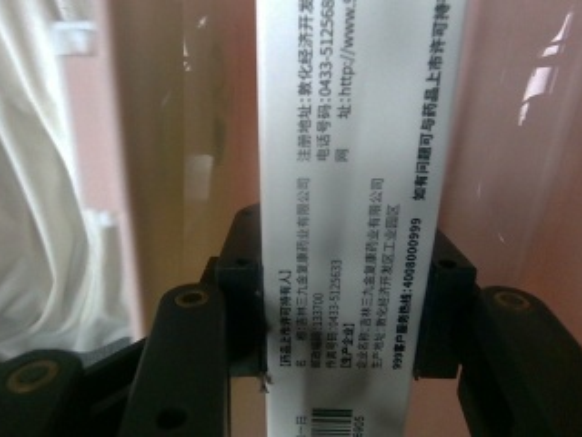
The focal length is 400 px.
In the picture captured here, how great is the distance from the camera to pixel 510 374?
0.058 metres

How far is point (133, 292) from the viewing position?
91mm

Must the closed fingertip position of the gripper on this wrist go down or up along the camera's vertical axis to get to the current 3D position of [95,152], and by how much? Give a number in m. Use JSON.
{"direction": "up", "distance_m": 0.020}

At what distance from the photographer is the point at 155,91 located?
3.63 inches

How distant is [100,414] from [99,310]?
0.270 metres

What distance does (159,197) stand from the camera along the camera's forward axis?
0.101 m

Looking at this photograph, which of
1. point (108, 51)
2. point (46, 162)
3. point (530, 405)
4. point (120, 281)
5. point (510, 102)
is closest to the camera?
point (530, 405)

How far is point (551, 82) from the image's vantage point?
0.176m

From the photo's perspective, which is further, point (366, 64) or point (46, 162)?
point (46, 162)

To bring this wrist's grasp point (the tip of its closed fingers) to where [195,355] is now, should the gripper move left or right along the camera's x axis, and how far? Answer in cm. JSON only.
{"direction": "left", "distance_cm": 2.2}

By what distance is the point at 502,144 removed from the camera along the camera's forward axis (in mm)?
188

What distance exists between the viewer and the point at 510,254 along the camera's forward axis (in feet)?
0.682

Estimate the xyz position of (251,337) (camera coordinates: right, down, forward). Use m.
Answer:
(-0.008, 0.024, 0.081)

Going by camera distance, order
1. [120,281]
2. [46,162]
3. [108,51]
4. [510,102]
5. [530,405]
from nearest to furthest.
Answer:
[530,405] → [108,51] → [510,102] → [46,162] → [120,281]

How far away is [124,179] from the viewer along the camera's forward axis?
0.084 meters

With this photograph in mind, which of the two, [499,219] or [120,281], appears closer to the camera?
[499,219]

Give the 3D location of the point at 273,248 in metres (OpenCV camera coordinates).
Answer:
(-0.003, 0.005, 0.071)

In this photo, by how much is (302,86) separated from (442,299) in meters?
0.049

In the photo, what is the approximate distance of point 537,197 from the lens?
19.5cm

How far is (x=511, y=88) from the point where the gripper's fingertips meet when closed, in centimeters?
13.1

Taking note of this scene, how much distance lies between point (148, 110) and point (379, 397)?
0.082 m

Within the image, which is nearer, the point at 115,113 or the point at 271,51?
the point at 271,51

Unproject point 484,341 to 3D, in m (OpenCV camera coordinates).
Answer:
(0.033, 0.021, 0.067)

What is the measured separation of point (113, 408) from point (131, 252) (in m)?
0.037

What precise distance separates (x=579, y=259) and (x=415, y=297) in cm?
17.9

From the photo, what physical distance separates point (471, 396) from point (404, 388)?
0.015 meters

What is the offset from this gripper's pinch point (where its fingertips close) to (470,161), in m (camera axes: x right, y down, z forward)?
(0.080, -0.034, 0.081)
